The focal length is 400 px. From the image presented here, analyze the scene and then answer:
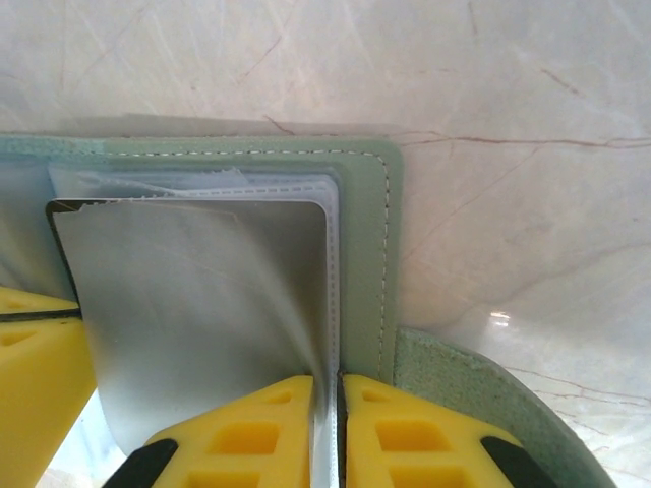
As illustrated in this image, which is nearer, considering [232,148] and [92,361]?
[232,148]

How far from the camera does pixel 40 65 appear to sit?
81 millimetres

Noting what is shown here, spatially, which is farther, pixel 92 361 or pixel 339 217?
pixel 92 361

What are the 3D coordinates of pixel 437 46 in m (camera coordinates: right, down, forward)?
(0.019, -0.032, 0.064)

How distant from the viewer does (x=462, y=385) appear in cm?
8.3

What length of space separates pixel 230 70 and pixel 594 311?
3.26 inches

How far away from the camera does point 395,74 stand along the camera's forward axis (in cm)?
6.7

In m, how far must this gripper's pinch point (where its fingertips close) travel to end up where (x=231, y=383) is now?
0.023

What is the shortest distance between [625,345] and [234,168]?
0.085 m

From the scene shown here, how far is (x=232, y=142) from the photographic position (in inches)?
3.03

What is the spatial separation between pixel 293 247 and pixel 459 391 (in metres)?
0.046

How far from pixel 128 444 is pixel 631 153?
5.25 inches

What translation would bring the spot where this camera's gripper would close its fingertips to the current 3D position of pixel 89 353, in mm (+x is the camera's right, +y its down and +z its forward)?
(-57, -9, 2)

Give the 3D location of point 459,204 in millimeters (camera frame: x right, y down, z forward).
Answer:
(26, -8, 74)

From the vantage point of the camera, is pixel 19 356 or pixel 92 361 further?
pixel 92 361

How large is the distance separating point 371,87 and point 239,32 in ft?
0.083

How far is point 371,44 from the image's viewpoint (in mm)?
66

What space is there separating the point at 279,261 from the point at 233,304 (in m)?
0.015

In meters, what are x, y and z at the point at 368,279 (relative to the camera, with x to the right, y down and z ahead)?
(0.010, 0.007, 0.081)

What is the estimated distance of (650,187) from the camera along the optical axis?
0.215 ft

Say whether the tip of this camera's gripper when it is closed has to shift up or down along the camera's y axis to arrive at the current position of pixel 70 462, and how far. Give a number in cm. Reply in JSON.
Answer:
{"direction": "down", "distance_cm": 3.4}

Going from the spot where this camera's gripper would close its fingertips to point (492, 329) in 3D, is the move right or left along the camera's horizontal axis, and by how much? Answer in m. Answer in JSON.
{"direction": "right", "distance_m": 0.034}

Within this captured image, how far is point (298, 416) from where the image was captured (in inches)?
2.73

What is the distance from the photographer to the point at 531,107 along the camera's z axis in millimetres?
65

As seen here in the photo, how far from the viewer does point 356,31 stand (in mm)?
66
